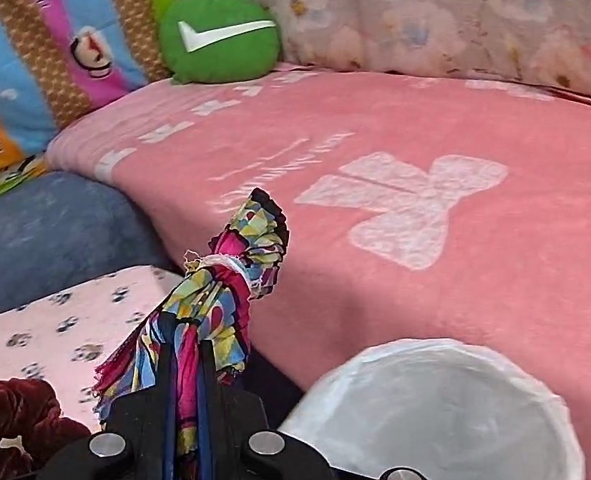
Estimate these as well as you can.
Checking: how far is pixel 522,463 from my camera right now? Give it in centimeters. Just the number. 33.5
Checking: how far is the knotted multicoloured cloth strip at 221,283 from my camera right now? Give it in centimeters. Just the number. 14.1
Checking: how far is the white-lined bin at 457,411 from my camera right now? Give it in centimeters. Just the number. 40.0
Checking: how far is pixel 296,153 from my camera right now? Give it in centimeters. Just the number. 71.8
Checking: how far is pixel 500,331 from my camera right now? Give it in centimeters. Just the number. 36.2
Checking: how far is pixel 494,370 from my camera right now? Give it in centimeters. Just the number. 35.1
